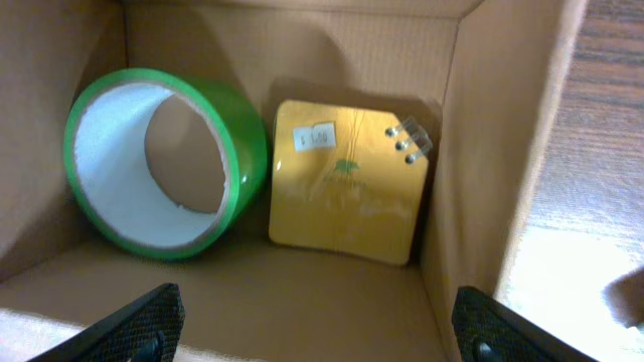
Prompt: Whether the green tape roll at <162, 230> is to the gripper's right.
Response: no

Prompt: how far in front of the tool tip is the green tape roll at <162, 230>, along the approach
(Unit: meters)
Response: 0.08 meters more.

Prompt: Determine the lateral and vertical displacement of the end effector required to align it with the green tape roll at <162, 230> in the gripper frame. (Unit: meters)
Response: Shift 0.09 meters to the left and 0.03 meters down.

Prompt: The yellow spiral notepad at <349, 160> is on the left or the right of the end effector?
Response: Right for the yellow spiral notepad at <349, 160>.

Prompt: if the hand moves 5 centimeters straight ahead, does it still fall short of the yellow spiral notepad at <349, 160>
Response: yes

